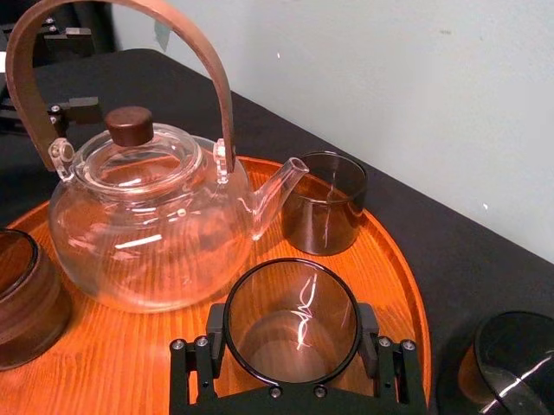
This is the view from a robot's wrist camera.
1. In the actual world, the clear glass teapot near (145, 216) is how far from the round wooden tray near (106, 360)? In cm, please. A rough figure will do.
10
